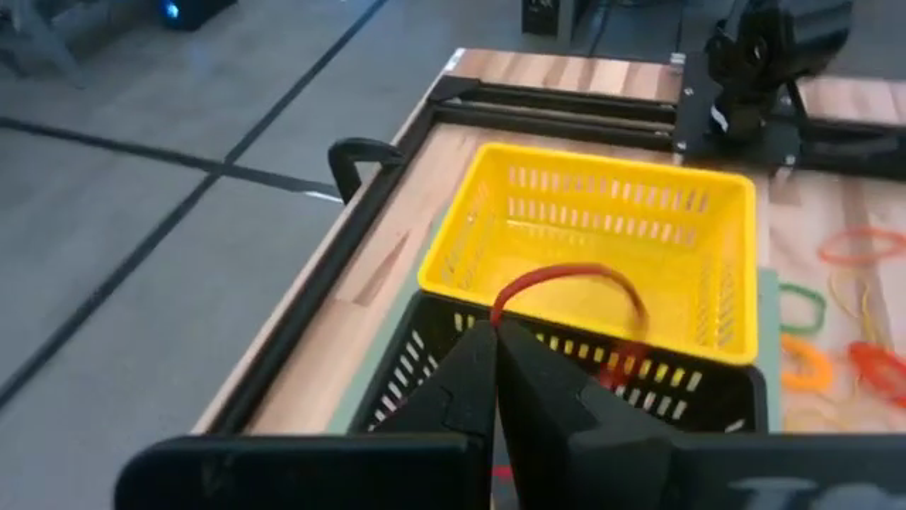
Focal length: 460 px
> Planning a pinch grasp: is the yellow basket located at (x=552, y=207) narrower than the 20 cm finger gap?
yes
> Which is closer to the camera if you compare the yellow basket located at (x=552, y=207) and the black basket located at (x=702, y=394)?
The black basket, it seems.
